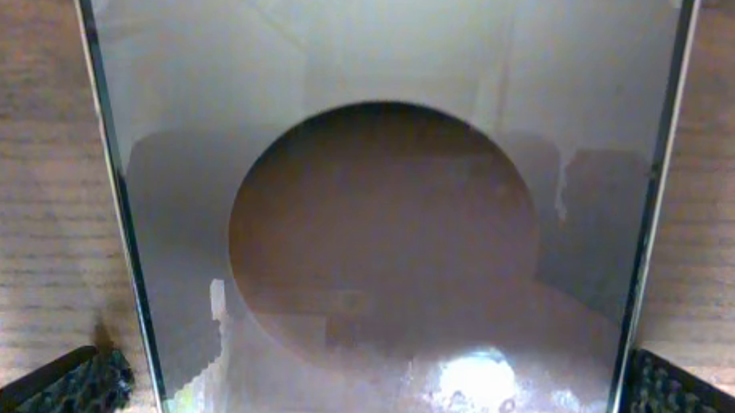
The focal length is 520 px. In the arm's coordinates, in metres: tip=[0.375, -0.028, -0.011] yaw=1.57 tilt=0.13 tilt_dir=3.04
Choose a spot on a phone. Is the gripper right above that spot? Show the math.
Phone: pixel (386, 226)
Where the gripper would land: (361, 377)
Offset right in the picture ≈ 0.003 m
Offset up in the picture ≈ 0.034 m
Picture right, in the arm's axes = (cos(yaw), sin(yaw)) = (cos(1.57), sin(1.57)) = (0.001, 1.000)
Picture up, in the arm's axes = (-sin(yaw), cos(yaw)) = (-1.000, 0.001)
Move = offset right × picture right + offset up × picture up = 0.003 × (0.001, 1.000) + 0.034 × (-1.000, 0.001) = (-0.034, 0.003) m
New position = tip + move = (0.375, -0.028) + (-0.034, 0.003) = (0.341, -0.025) m
Distance to move = √((-0.034)² + 0.003²) = 0.034 m
Lined up (within 0.02 m)? 0.034 ≥ 0.02, so no
